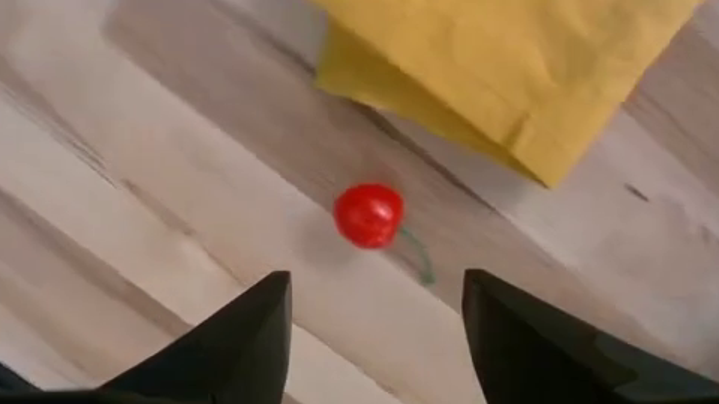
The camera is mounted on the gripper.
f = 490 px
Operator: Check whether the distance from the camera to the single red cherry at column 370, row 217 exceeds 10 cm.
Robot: yep
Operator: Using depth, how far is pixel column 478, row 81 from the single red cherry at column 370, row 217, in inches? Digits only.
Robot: 2.3
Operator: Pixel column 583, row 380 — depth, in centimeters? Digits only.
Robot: 6.4
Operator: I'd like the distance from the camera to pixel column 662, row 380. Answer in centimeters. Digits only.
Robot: 6.1
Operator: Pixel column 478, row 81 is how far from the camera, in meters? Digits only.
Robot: 0.159
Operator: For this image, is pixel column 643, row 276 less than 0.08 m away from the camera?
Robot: nope
